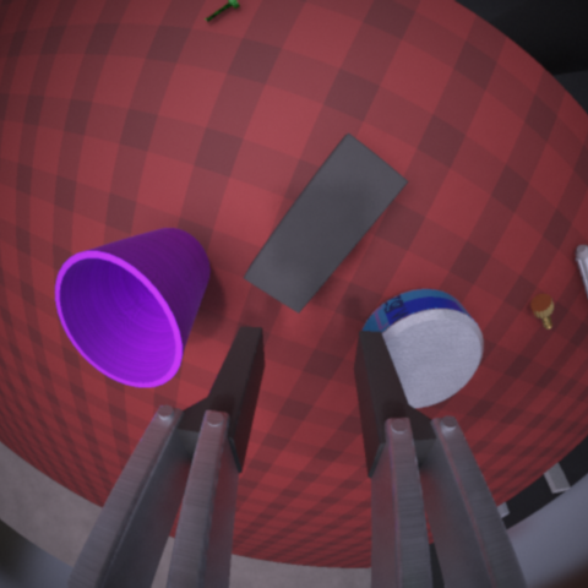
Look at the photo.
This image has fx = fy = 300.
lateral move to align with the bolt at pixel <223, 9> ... 50 mm left.
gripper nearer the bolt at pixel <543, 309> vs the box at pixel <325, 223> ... The box.
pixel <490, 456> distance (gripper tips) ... 349 mm.
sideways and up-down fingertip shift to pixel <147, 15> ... 103 mm left / 183 mm up.
